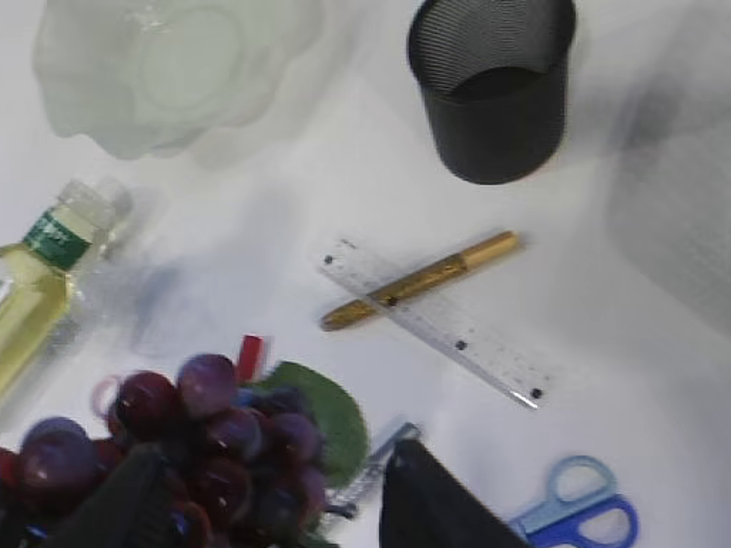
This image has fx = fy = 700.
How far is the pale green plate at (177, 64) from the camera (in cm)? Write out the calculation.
Real size: about 18.8 cm
Opposite edges: (37, 79), (281, 79)
Apparent size = 281 - 37 = 244 px
Distance from the camera = focal length * real size / apparent size = 700 * 18.8 / 244 = 53.9 cm
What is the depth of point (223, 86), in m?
0.542
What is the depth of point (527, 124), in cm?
37.9
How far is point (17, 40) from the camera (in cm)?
64.6
